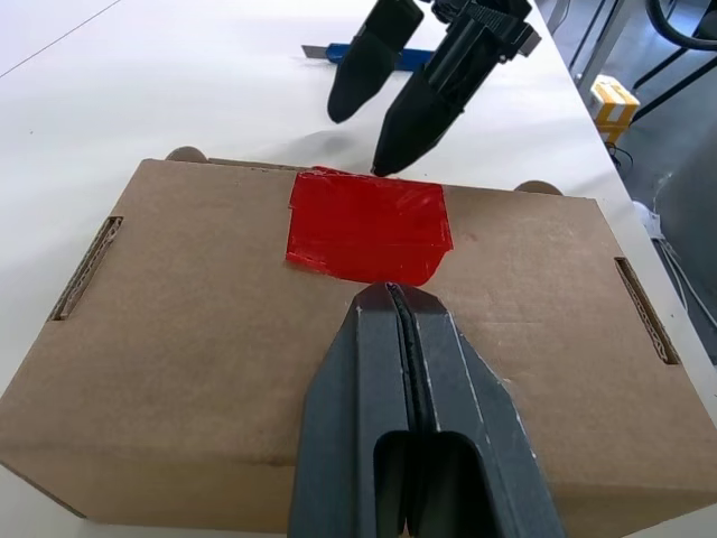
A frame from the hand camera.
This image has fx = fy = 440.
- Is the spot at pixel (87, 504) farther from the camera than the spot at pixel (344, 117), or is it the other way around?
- The spot at pixel (344, 117)
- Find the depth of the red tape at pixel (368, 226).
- 12.5 centimeters
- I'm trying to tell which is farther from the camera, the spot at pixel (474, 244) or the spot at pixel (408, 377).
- The spot at pixel (474, 244)
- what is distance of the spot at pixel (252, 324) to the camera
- 10.1 centimeters
